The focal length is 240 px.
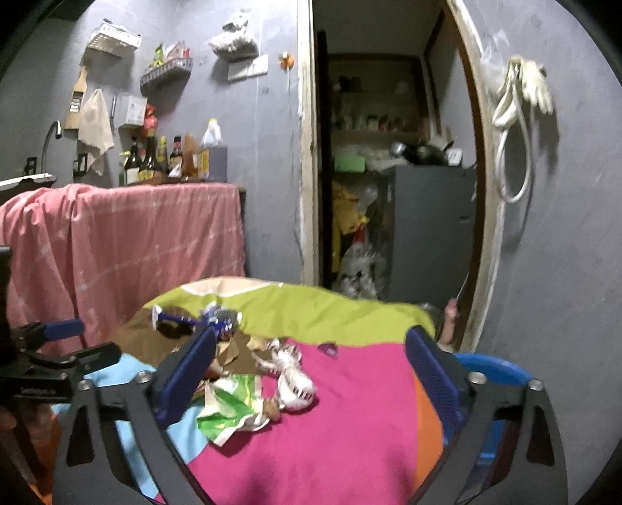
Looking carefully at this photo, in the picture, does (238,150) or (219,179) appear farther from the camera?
(238,150)

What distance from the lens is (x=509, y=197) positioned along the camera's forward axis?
22.34 inches

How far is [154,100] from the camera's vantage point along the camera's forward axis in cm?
79.0

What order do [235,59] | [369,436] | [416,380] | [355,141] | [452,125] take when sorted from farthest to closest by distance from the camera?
1. [355,141]
2. [452,125]
3. [235,59]
4. [416,380]
5. [369,436]

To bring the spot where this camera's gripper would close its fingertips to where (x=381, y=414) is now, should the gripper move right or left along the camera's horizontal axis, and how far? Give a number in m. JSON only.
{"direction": "right", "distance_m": 0.069}

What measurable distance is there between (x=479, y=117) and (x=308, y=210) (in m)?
0.80

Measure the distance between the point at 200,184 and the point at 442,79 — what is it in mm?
1814

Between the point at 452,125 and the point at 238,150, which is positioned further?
the point at 452,125

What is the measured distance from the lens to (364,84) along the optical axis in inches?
66.64

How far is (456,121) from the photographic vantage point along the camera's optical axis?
117.1 cm

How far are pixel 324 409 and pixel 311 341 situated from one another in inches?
4.93

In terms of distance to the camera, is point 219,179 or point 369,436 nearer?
point 369,436

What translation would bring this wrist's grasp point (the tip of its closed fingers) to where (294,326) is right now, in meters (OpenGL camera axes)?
(-0.022, -0.067, -0.228)

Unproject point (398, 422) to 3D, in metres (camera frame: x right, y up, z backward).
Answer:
(0.084, -0.153, -0.174)

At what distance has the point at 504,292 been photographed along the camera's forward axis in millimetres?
714

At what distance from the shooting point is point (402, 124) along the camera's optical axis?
1.72 meters

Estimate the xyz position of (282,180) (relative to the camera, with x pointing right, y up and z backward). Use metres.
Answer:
(-0.092, 0.275, -0.802)

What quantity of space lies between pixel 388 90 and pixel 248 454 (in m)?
2.38

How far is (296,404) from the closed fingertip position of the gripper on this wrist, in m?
0.12

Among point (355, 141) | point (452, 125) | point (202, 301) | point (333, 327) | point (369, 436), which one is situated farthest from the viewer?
point (355, 141)

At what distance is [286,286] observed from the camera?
51.3cm

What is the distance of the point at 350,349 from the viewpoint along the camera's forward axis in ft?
0.96

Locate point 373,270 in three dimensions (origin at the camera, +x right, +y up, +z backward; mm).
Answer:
(473, -83, -1708)

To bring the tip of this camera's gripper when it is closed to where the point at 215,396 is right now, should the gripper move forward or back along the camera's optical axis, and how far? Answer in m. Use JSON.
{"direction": "forward", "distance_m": 0.050}

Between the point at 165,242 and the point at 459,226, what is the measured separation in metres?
1.25

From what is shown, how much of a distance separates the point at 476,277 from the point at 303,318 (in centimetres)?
80.9

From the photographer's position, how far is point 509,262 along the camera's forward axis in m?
0.68
